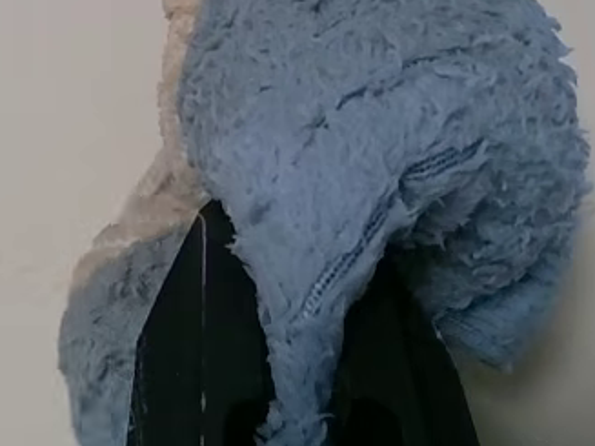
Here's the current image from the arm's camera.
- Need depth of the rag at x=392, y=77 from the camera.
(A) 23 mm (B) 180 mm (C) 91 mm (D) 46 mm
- (C) 91 mm
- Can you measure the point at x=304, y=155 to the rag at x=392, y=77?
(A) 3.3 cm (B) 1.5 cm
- (B) 1.5 cm
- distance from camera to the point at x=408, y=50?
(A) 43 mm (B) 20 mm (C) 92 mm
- (C) 92 mm
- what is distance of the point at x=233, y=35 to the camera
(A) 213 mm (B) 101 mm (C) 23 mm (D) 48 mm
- (B) 101 mm
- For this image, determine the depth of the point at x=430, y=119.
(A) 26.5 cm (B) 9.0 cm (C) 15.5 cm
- (B) 9.0 cm
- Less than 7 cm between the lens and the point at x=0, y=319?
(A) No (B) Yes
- (A) No
